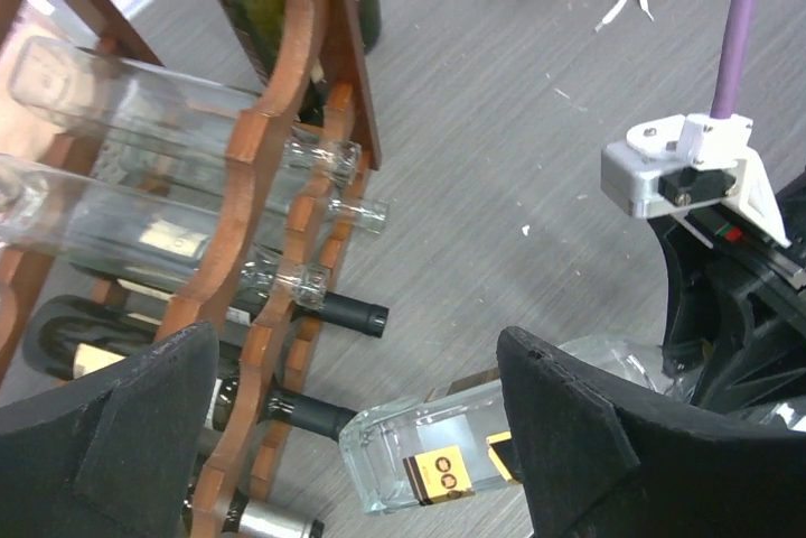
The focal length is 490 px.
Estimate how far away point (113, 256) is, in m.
0.34
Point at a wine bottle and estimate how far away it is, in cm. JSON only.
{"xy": [82, 335], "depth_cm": 41.1}
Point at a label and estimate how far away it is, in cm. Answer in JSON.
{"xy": [438, 473], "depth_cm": 30.0}
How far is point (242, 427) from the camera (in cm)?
32.9
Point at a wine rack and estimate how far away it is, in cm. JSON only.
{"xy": [322, 30], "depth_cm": 27.5}
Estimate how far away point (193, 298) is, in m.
0.22
